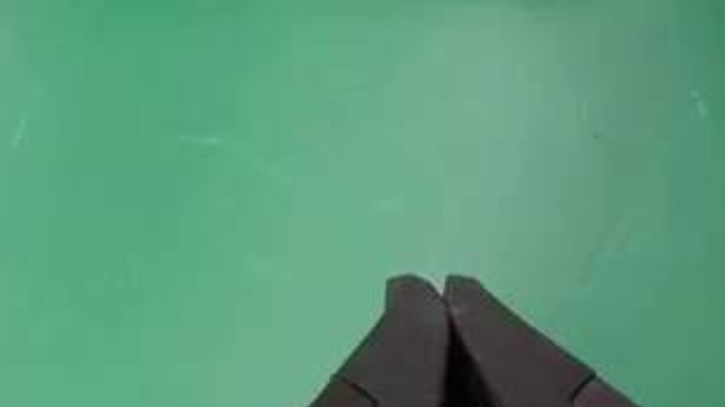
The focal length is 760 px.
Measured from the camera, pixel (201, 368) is 25 centimetres away.
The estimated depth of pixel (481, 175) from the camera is 25 centimetres.
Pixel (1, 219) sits 28 centimetres from the camera.
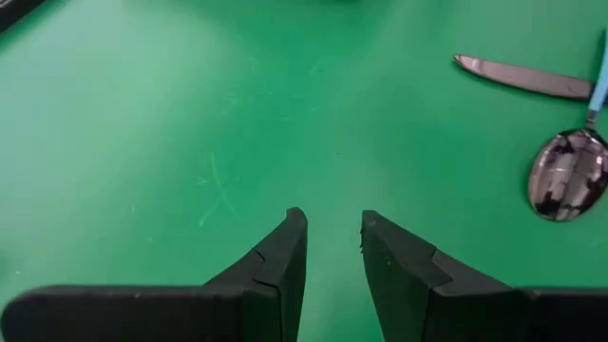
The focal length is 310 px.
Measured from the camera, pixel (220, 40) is 28 centimetres away.
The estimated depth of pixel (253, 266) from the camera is 7 centimetres.
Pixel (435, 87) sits 22 centimetres from the camera.
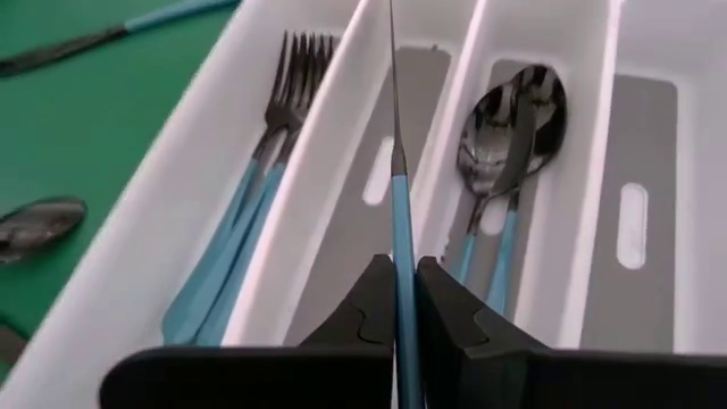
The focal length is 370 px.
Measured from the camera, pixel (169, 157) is 17 centimetres away.
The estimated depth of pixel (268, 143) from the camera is 21 centimetres.
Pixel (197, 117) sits 18 centimetres from the camera.
